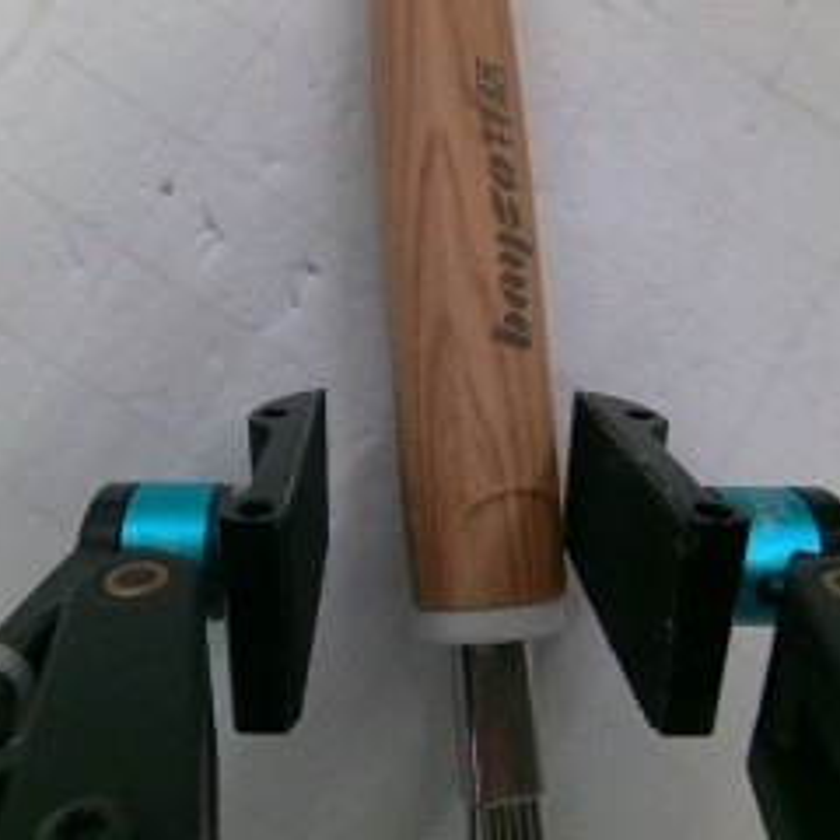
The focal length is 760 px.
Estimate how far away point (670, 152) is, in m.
0.120
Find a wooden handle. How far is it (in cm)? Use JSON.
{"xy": [477, 456], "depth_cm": 8.3}
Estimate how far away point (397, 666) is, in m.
0.113
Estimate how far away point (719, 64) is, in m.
0.121
